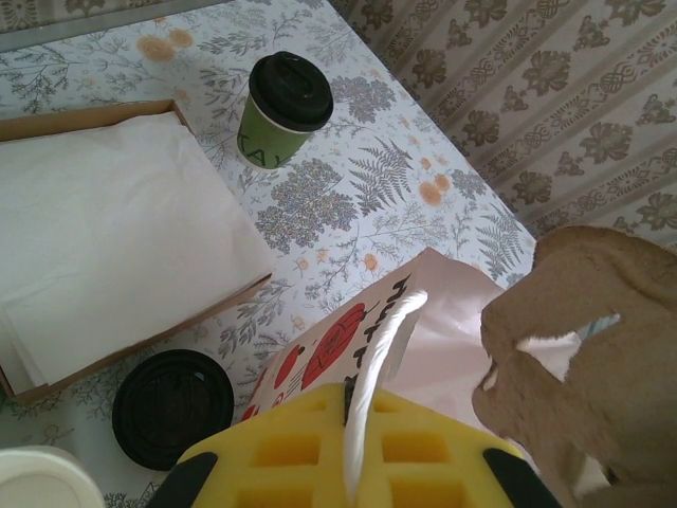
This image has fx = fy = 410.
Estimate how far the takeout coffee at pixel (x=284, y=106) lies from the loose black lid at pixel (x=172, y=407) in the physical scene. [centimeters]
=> Straight line: 28.3 centimeters.
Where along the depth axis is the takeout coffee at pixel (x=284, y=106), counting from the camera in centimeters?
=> Close to 39.0 centimeters.
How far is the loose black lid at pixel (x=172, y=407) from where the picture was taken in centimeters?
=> It's 33.2 centimeters away.
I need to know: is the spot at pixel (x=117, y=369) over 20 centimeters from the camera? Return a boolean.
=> True
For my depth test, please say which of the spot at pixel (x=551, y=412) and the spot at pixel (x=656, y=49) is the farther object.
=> The spot at pixel (x=656, y=49), it's more distant.
